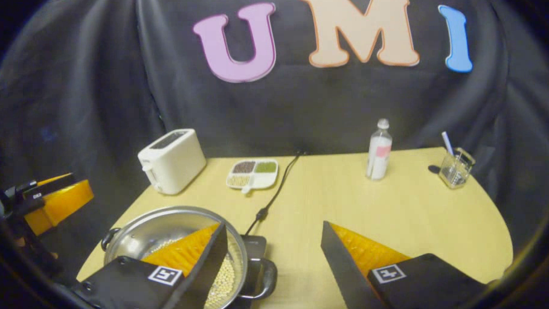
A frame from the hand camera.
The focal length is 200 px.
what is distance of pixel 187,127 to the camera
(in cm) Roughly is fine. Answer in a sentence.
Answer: The camera sees pixel 187,127 at a depth of 73 centimeters.
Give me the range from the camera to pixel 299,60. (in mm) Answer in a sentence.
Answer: The distance between the lens and pixel 299,60 is 518 millimeters.
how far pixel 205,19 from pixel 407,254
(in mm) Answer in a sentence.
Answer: The distance of pixel 205,19 from pixel 407,254 is about 934 millimeters.
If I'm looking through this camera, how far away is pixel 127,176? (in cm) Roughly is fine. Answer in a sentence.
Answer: Pixel 127,176 appears at a camera distance of 57 centimeters.
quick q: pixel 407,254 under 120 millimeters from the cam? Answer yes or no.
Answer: no
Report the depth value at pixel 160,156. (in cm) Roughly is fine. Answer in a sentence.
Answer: In this image, the depth of pixel 160,156 is roughly 46 centimeters.
